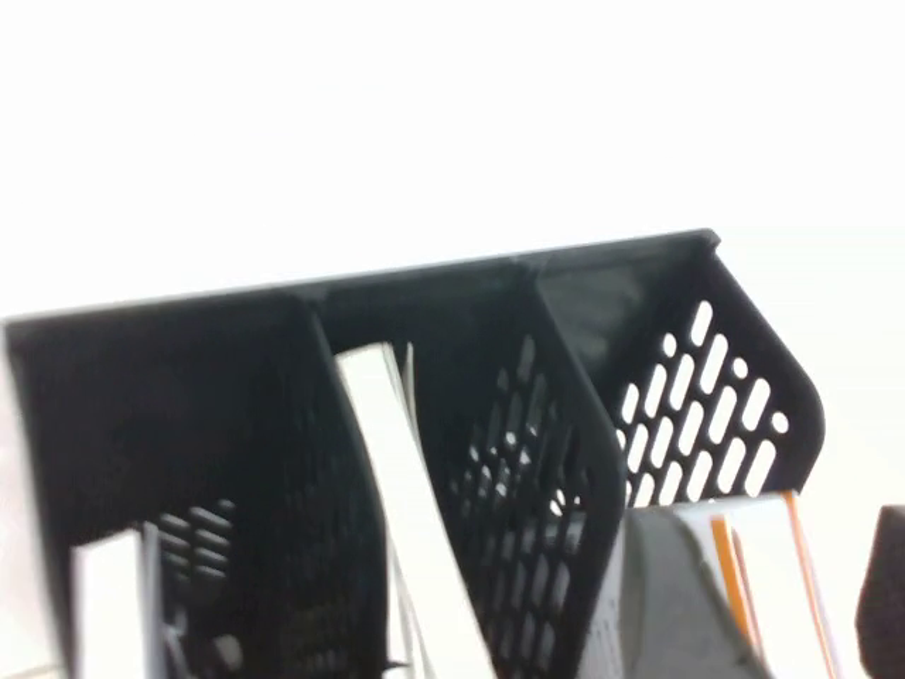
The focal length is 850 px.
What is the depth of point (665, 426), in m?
0.387
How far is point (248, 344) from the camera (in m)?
0.274
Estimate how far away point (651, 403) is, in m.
0.392
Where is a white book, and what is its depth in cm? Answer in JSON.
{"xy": [454, 647], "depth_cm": 21.5}
